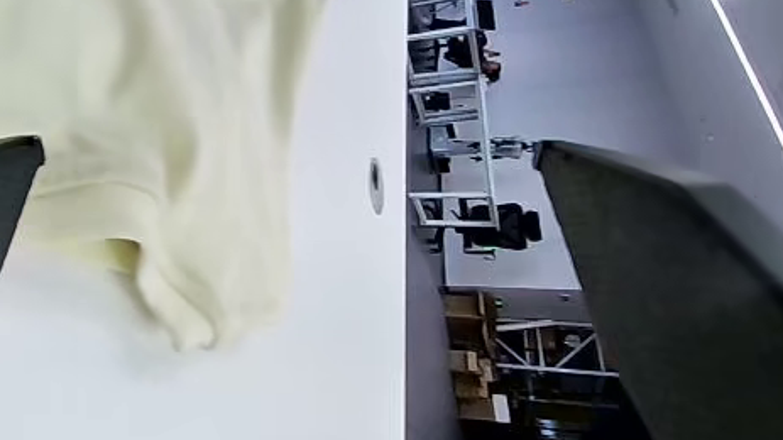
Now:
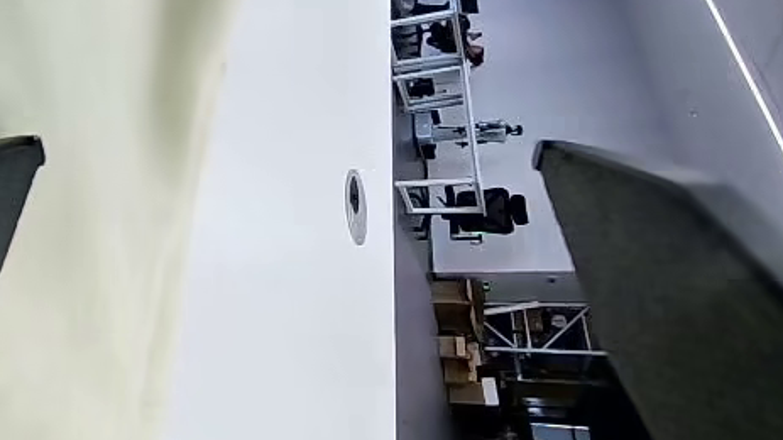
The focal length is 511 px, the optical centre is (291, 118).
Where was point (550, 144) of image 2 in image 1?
on the gripper
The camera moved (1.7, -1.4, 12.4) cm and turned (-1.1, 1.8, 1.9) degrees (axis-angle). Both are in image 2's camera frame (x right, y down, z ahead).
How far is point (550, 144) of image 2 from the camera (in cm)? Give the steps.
Match in image 1: it moves with the camera, so can't triangulate
Depth: about 9.4 cm
